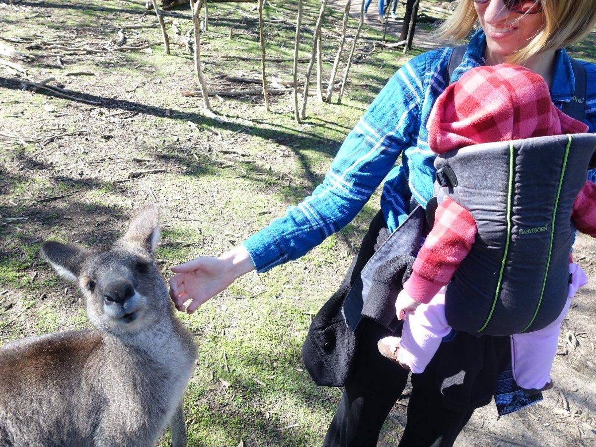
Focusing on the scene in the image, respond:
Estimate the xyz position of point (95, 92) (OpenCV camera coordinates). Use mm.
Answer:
(-2345, -1522, 5352)

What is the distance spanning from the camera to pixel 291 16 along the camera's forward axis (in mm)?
8727

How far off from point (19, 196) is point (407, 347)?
3.44 meters

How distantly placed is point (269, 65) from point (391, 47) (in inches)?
101

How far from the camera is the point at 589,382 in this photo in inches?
107

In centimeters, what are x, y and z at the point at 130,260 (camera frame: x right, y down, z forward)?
(-73, 16, 200)

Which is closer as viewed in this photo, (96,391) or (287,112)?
(96,391)

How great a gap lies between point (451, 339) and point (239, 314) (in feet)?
5.73

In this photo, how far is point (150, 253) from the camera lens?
84.4 inches

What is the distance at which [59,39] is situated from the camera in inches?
258

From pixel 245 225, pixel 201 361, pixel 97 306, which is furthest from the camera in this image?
pixel 245 225

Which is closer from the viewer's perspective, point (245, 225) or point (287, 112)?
point (245, 225)

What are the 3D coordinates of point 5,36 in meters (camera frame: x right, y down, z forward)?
(-4.04, -2.59, 6.38)

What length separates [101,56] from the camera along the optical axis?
248 inches

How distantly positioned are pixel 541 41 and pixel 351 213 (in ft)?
2.47

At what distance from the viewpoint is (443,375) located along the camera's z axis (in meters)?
1.47

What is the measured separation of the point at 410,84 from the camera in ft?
4.71

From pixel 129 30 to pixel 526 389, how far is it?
756 centimetres

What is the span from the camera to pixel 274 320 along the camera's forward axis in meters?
2.96

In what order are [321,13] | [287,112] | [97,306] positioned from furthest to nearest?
1. [287,112]
2. [321,13]
3. [97,306]

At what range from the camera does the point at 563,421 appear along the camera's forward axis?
2508mm

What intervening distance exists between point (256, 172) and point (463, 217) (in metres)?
3.25

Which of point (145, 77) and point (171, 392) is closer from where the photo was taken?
point (171, 392)
